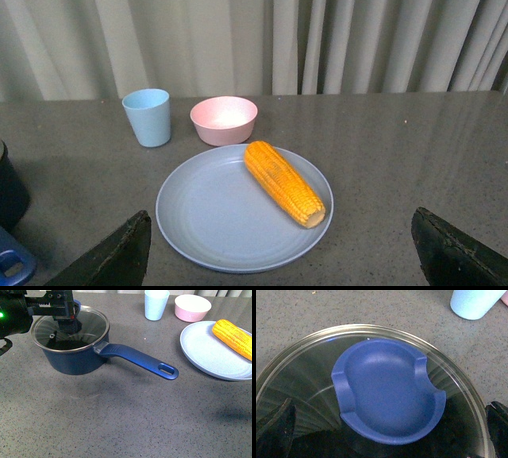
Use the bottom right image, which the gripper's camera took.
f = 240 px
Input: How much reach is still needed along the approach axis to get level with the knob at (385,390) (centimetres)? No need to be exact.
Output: 2 centimeters
